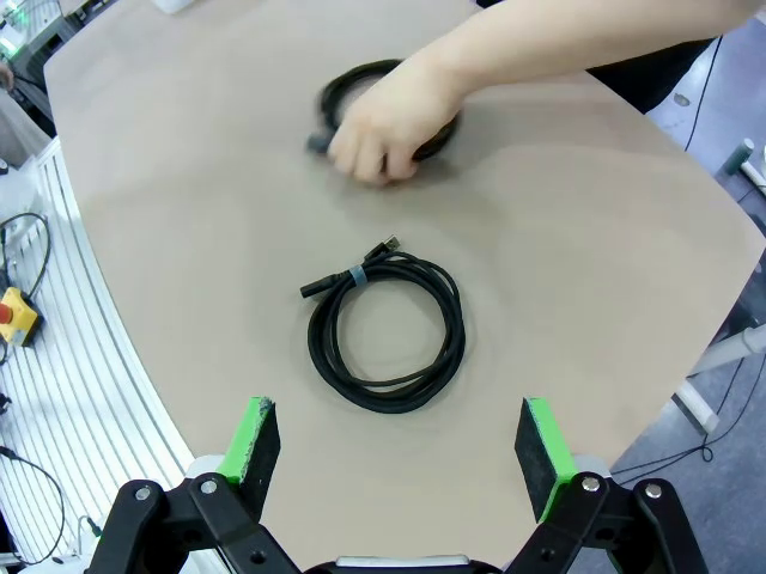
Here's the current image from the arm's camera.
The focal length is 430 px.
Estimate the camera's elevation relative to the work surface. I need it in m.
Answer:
0.36 metres
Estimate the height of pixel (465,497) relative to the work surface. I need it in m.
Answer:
0.00 metres
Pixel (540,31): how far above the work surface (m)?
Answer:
0.14 metres
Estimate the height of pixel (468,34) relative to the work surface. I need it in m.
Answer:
0.13 metres
